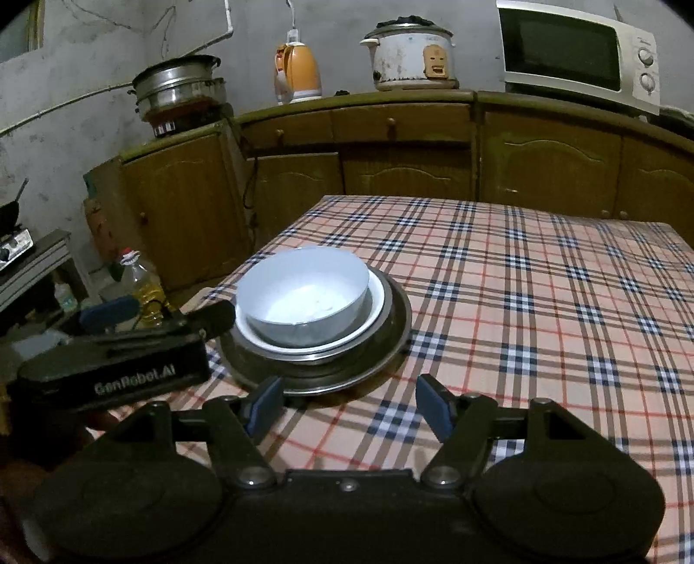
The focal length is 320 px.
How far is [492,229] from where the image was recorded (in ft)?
1.680

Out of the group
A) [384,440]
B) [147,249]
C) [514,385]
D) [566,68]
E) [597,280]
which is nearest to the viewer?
[384,440]

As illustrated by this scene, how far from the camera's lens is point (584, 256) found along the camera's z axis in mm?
419

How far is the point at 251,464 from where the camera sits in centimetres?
5.9

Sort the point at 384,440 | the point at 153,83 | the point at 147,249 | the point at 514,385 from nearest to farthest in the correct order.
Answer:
the point at 384,440 < the point at 514,385 < the point at 153,83 < the point at 147,249

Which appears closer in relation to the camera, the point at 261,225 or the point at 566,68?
the point at 566,68

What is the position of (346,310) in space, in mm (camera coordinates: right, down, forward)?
(-1, 5, 270)

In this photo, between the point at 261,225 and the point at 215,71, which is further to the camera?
the point at 215,71

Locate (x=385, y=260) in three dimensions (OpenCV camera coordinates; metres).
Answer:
(0.054, -0.064, 0.467)

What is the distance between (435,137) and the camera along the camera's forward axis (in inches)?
27.17

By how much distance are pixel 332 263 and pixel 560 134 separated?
0.651 metres

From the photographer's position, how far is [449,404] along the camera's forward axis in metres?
0.099

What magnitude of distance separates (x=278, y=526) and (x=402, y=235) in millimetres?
516

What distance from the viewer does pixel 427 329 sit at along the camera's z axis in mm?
343

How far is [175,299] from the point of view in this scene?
1.156 meters

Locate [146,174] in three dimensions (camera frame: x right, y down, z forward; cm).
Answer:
(-68.4, -44.3, 88.1)

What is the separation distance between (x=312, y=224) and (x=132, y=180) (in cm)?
78.0

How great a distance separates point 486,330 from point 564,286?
161 millimetres

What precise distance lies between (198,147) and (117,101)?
4.042 feet

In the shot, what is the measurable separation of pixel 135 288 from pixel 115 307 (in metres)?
0.995

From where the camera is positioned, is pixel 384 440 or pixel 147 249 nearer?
pixel 384 440

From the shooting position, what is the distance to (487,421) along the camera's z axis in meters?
0.077

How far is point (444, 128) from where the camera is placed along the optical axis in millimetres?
667
